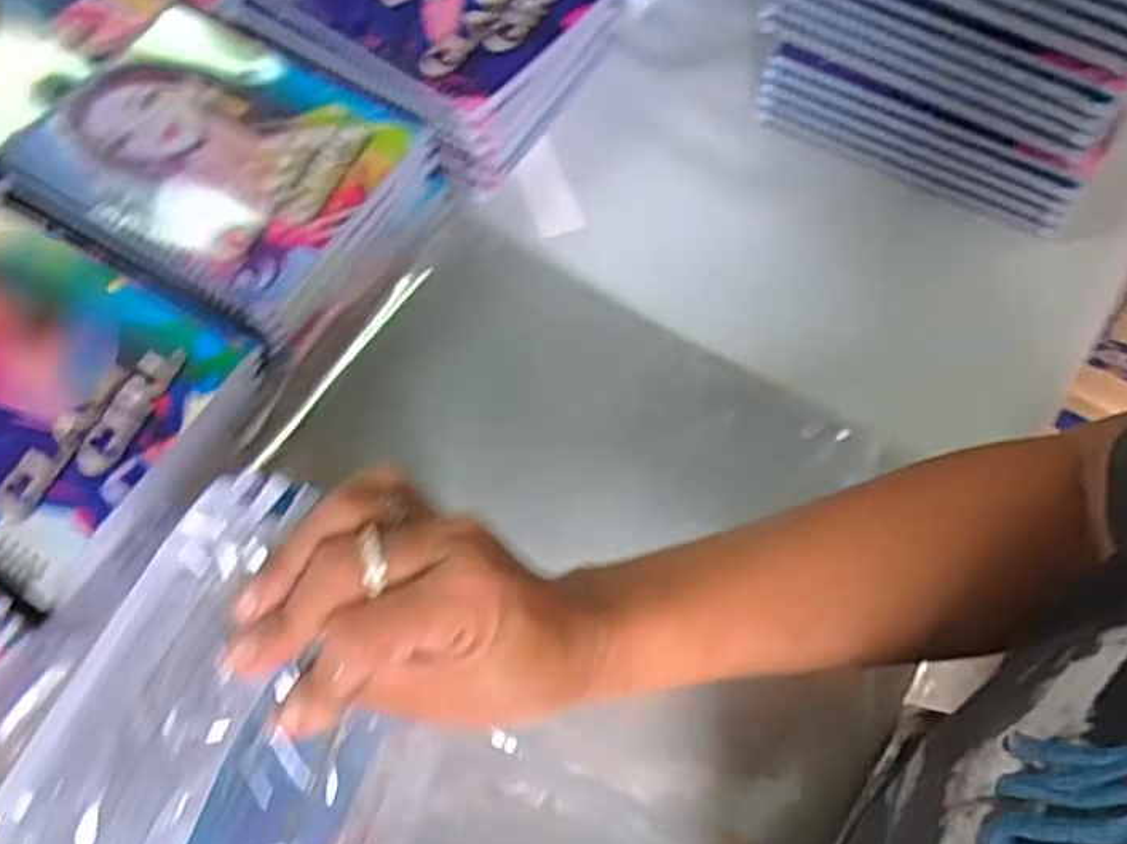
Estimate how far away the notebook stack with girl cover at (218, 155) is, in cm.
55.9
